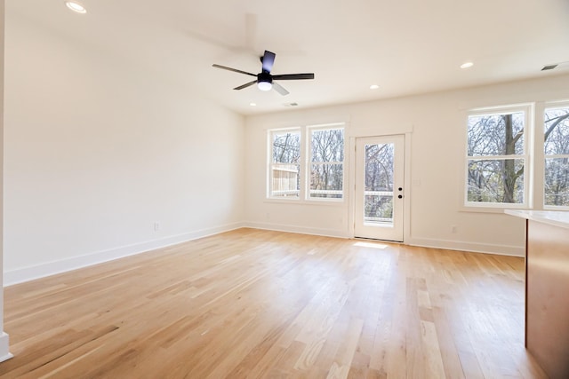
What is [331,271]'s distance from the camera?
10.5 feet

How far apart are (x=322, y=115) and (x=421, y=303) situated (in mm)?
4155

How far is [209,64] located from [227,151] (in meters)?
2.34

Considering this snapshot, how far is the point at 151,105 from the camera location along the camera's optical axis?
400 cm

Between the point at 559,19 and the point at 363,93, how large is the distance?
2.49 metres

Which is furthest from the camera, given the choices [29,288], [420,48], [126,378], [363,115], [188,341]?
[363,115]

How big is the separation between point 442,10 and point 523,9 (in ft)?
2.48

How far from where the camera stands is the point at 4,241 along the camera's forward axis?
2545mm

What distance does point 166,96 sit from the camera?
4223mm

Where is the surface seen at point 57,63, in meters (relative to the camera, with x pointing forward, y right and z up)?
(2.94, -2.69, 1.49)

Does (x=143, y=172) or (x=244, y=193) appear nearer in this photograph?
(x=143, y=172)

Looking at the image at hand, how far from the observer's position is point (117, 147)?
356 centimetres

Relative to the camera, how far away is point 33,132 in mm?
2748

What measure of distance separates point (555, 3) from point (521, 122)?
96.2 inches

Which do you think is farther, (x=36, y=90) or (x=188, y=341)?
(x=36, y=90)

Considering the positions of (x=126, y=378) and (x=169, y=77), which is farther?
(x=169, y=77)

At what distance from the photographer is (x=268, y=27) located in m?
2.71

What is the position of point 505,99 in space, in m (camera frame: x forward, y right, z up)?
(4.08, 3.62, 1.47)

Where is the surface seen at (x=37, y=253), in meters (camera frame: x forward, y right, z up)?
(2.80, -2.78, -0.72)

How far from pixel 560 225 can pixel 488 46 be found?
9.42 ft

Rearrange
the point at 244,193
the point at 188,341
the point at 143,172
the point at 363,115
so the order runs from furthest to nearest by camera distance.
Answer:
1. the point at 244,193
2. the point at 363,115
3. the point at 143,172
4. the point at 188,341

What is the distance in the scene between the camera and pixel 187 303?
2266 mm

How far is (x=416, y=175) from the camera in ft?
15.3
